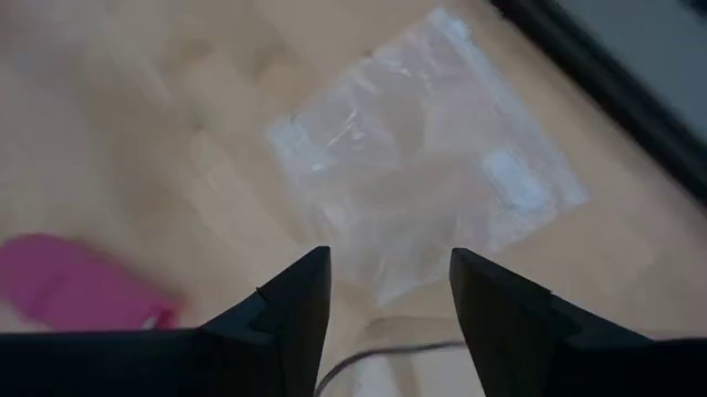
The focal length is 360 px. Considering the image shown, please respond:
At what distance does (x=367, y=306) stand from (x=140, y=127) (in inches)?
8.24

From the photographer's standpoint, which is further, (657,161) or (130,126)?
(130,126)

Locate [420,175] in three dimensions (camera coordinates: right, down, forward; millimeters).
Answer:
(43, -16, 243)

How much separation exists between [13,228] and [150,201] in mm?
105

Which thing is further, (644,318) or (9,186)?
(9,186)

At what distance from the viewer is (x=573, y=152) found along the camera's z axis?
23.8 cm

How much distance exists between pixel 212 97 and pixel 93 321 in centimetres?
16.4

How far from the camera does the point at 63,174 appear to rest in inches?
10.33

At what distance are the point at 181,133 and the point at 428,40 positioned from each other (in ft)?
0.626

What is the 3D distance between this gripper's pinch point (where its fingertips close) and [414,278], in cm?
13.2

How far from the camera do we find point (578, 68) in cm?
24.1

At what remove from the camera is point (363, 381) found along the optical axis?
0.745 ft

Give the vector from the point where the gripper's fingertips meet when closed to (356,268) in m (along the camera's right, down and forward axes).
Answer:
(-0.010, 0.027, 0.128)

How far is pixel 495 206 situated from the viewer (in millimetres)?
236

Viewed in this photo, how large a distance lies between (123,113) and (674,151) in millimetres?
382

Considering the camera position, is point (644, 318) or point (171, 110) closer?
point (644, 318)

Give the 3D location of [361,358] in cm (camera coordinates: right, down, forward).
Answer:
(0.4, 10.2, 22.9)

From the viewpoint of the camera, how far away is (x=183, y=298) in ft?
0.798

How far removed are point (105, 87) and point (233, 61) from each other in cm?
10.1

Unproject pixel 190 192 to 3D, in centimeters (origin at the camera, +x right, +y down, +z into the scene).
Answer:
(-11.7, -0.5, 25.4)

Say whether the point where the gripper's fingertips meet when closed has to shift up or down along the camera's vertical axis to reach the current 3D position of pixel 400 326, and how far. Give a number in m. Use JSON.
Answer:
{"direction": "down", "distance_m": 0.063}

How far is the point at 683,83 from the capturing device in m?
0.228

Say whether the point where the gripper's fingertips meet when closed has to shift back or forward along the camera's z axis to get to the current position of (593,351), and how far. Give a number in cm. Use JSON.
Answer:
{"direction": "back", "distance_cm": 5.8}

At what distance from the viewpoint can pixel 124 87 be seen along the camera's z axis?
26.9 centimetres

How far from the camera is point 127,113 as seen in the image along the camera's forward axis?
266 millimetres
